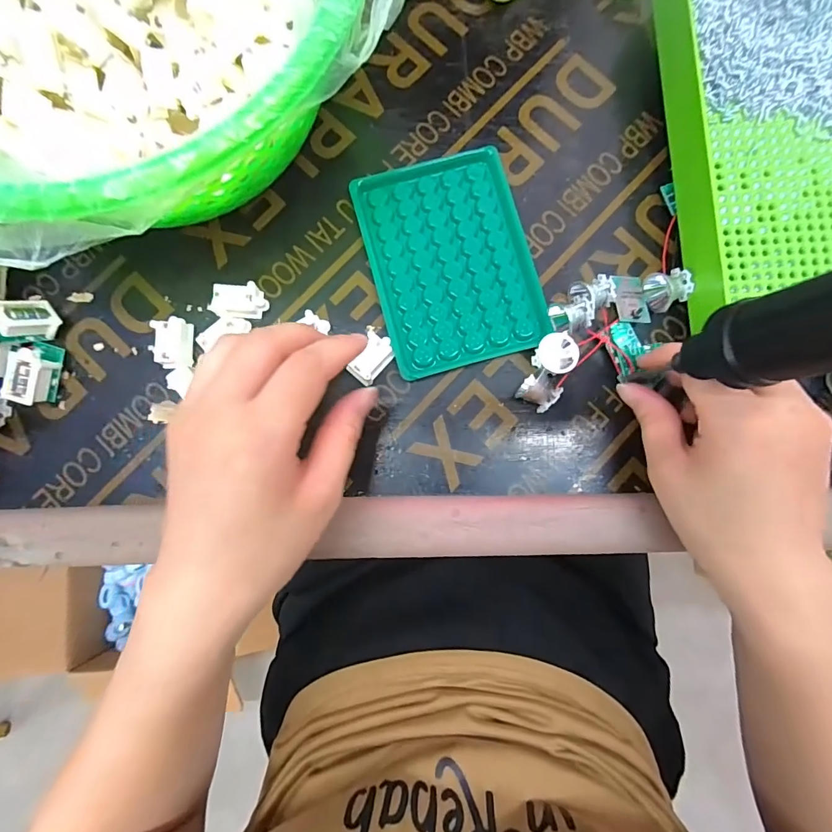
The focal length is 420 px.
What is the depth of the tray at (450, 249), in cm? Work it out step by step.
Endpoints: (424, 162), (479, 362)
Real size: about 12.6 cm
Apparent size = sqrt((479 - 424)^2 + (362 - 162)^2) = 207 px
Depth = focal length * real size / apparent size = 420 * 12.6 / 207 = 25.6 cm
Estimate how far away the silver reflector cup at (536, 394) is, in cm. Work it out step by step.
Endpoints: (523, 380), (557, 402)
Real size: about 2.3 cm
Apparent size = sqrt((557 - 523)^2 + (402 - 380)^2) = 40 px
Depth = focal length * real size / apparent size = 420 * 2.3 / 40 = 24.1 cm
